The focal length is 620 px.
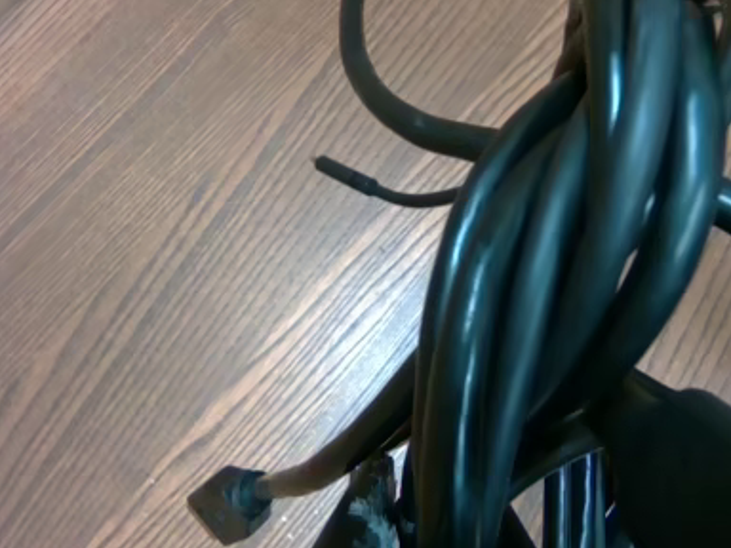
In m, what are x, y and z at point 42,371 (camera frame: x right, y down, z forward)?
(-0.215, 0.066, 0.444)

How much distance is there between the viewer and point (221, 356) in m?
0.426

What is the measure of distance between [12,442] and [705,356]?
0.453 meters

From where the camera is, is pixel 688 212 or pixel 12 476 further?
pixel 12 476

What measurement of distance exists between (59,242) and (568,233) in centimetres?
47.0

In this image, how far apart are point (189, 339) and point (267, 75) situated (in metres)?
0.214

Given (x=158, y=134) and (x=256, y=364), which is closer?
(x=256, y=364)

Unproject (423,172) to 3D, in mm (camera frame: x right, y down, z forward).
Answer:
(43, -74, 447)

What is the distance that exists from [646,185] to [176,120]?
0.472 meters

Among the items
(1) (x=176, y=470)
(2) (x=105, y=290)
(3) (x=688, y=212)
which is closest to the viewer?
(3) (x=688, y=212)

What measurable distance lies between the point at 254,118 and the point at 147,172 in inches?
3.48

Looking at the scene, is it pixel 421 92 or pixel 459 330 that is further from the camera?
pixel 421 92

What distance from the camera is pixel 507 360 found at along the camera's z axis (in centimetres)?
7.7

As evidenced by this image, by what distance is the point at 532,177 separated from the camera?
0.078m

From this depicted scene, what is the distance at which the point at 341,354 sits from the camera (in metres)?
0.413

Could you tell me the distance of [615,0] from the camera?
78 millimetres

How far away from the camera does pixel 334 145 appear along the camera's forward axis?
0.466 metres

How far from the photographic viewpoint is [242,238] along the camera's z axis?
45.3 cm

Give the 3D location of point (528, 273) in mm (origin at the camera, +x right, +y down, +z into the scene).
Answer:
(21, 0, 76)

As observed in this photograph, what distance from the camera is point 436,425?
0.078m

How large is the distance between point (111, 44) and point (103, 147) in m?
0.097

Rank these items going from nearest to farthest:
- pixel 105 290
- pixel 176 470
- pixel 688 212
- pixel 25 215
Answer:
pixel 688 212 → pixel 176 470 → pixel 105 290 → pixel 25 215

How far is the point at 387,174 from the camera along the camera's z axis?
0.451 m
